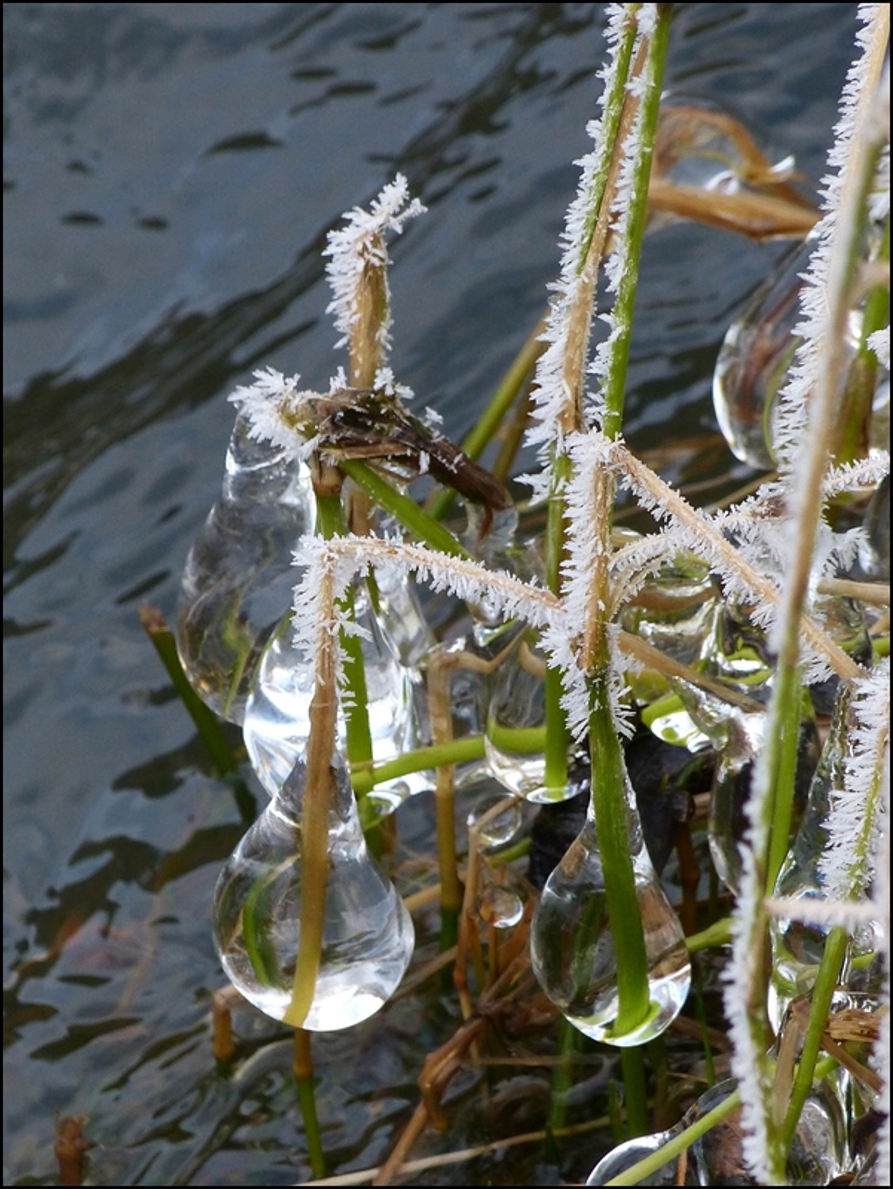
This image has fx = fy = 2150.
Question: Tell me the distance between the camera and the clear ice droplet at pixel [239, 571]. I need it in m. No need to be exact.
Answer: 0.41

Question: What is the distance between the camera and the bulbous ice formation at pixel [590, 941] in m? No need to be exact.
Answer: 0.35

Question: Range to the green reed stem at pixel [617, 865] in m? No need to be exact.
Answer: 0.33

